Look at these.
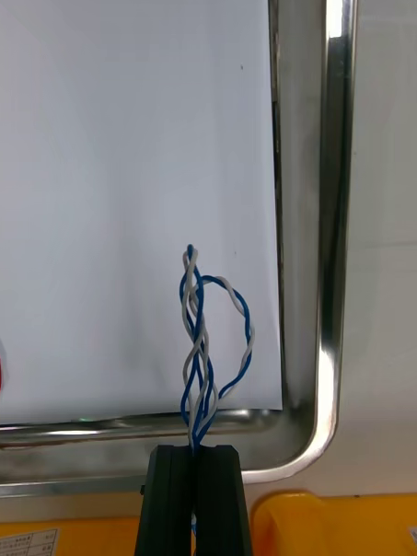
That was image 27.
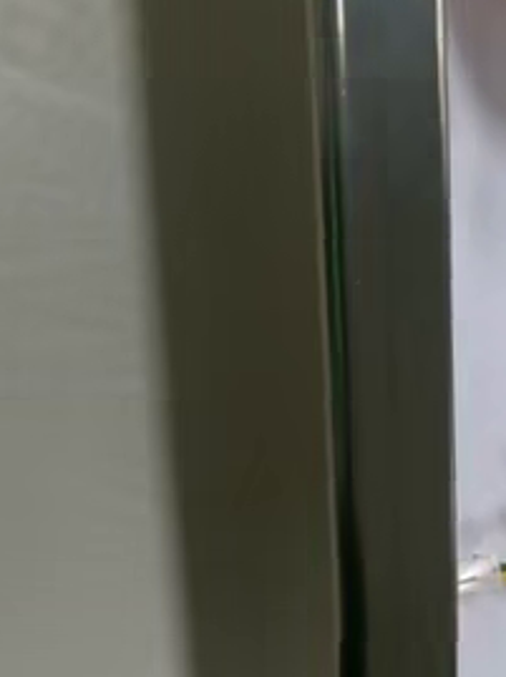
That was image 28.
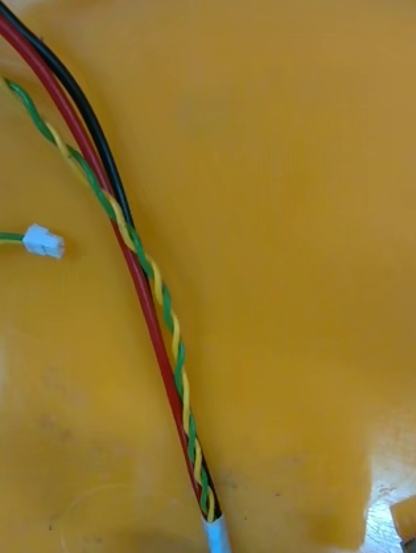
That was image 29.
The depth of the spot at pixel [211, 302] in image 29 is 9.1 centimeters.
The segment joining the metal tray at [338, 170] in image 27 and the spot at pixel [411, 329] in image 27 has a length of 10.7 centimeters.
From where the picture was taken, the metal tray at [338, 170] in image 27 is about 13.9 centimeters away.
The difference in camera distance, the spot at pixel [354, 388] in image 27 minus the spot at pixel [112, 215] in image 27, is 4.2 centimeters.
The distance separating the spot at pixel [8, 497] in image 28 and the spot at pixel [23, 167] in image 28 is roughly 3.6 centimeters.
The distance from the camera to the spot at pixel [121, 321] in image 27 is 18.8 centimeters.
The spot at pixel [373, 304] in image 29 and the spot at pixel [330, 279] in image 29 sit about 0.9 centimeters from each other.
